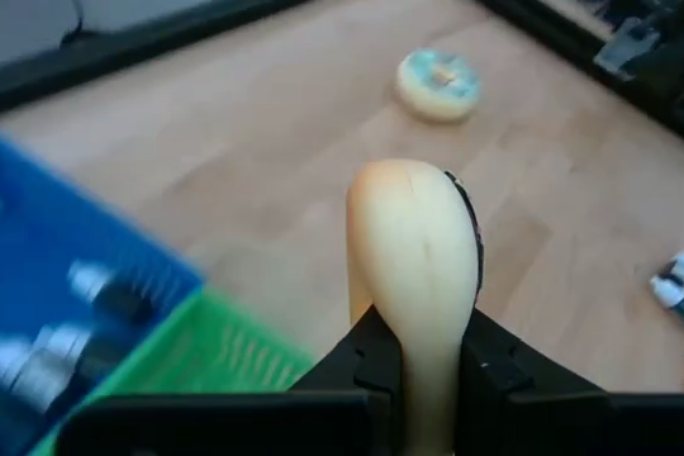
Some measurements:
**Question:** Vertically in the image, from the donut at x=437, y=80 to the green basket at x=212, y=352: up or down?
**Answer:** down

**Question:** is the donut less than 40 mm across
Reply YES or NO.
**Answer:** NO

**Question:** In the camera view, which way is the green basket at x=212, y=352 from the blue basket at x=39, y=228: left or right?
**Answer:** right

